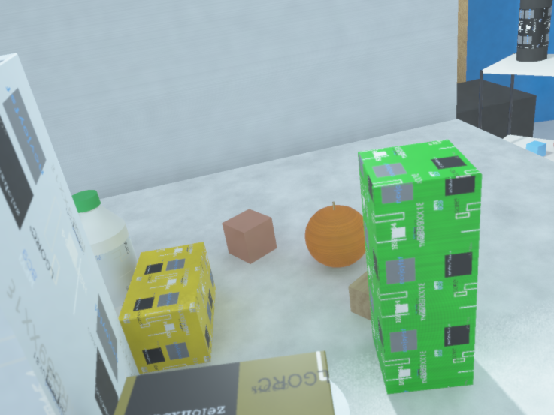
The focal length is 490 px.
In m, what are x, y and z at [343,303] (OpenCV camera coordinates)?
(0.072, 0.104, 0.522)

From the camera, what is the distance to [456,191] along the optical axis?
32.2cm

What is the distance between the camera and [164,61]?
0.846 m

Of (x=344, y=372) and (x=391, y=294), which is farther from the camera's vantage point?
(x=344, y=372)

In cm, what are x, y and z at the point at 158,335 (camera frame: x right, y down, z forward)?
(-11.0, 11.9, 45.4)

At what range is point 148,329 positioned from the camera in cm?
45.1

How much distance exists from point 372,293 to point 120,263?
0.284 metres

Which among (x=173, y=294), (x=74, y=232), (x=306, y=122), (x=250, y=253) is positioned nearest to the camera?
(x=74, y=232)

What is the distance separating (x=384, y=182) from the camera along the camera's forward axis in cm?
32.6

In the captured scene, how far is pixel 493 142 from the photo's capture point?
85.3 centimetres

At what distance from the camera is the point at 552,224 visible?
598 mm

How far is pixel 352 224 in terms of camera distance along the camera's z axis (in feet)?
1.802

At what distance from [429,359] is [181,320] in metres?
0.220

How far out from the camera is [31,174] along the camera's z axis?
276 mm

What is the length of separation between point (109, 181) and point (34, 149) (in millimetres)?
634
